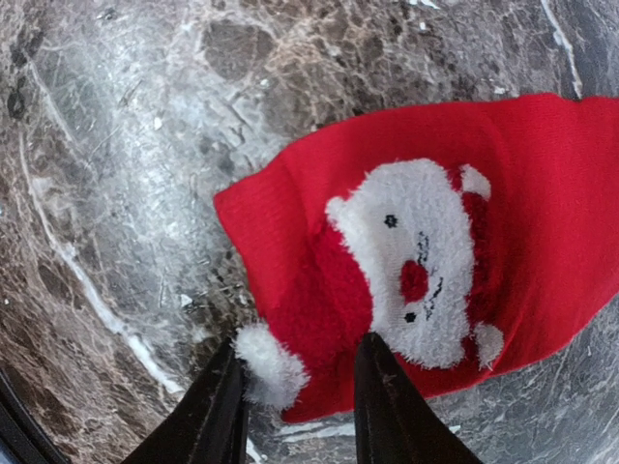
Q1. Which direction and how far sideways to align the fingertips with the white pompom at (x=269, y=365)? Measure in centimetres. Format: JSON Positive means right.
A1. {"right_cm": -0.9}

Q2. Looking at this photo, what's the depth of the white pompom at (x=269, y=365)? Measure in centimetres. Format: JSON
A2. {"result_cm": 7.8}

